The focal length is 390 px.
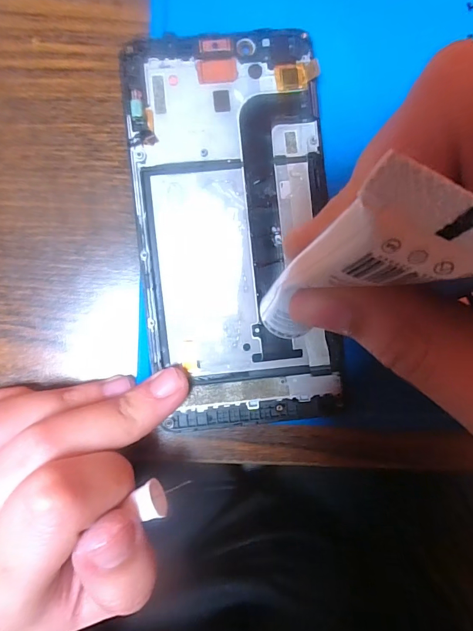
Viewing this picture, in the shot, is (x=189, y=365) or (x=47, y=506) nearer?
(x=47, y=506)

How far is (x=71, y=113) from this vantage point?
15.5 centimetres

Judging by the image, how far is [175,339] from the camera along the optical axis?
150 mm

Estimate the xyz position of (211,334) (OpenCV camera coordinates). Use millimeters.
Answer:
(-10, 7, 150)

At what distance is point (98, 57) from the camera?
155 millimetres

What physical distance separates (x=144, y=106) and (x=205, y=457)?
0.449 ft

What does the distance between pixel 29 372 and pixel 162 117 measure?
0.111m

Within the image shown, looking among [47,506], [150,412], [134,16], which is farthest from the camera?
[134,16]

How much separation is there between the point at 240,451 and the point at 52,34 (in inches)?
7.09

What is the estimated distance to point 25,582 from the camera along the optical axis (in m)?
0.107

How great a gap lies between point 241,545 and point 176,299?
287mm

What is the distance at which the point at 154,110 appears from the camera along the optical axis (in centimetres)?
14.9

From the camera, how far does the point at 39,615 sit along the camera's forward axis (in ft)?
0.405

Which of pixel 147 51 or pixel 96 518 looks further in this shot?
pixel 147 51

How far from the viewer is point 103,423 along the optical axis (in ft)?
0.421

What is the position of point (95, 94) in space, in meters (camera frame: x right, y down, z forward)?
(-0.055, -0.086, 0.154)

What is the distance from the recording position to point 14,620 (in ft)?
0.375

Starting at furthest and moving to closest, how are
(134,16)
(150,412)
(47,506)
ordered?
(134,16) > (150,412) > (47,506)

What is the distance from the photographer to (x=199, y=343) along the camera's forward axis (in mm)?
151

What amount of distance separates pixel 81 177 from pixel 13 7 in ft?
0.231

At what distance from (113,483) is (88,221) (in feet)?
0.318

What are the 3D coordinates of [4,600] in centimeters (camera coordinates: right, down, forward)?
(-6.4, 7.9, 10.9)
